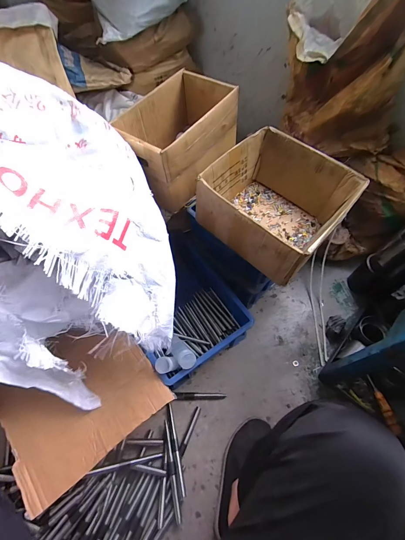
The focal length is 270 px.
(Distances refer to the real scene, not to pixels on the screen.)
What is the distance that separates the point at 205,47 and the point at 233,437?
4.958ft

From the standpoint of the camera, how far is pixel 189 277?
92.1 centimetres

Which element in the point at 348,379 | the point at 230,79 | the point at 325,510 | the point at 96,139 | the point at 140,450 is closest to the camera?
the point at 325,510

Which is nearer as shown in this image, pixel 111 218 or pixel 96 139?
pixel 111 218

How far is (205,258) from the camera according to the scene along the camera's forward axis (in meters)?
0.873

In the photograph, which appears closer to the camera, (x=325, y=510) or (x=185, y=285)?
(x=325, y=510)

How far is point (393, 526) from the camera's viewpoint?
30.5 cm

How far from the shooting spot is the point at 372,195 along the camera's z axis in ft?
2.856

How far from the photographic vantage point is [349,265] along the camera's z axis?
990 mm

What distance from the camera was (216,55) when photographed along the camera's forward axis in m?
1.196

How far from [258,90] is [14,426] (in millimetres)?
1443

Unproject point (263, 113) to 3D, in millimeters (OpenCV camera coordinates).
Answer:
(275, -707, 1234)

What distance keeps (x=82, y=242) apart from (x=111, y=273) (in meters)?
0.087

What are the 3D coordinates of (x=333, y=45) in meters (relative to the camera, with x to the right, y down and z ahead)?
(0.368, -0.631, 0.765)

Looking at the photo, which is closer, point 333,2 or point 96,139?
point 96,139

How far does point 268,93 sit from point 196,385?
119.5 centimetres

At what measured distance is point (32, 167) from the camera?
495mm

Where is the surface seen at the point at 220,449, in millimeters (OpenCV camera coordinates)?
(49, 488, 742)

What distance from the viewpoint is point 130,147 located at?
609mm

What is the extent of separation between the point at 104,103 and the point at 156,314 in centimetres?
105.0

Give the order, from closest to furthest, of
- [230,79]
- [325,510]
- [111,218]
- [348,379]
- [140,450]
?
[325,510] < [111,218] < [140,450] < [348,379] < [230,79]

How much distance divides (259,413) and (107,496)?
43.6 centimetres

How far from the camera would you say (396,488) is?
1.031ft
